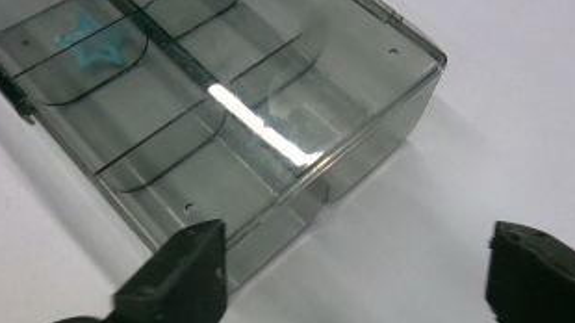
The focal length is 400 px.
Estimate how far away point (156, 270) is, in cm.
7.2
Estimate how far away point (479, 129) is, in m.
0.197
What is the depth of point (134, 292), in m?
0.064
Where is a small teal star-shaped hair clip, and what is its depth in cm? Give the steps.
Location: (97, 51)
Edges: (78, 60), (110, 28)
Span in pixels = √((110 − 78)² + (60 − 28)²) = 45 px
Actual span ≈ 2.3 cm
Depth = focal length × actual span / span in pixels = 400 × 2.3 / 45 = 20.4 cm
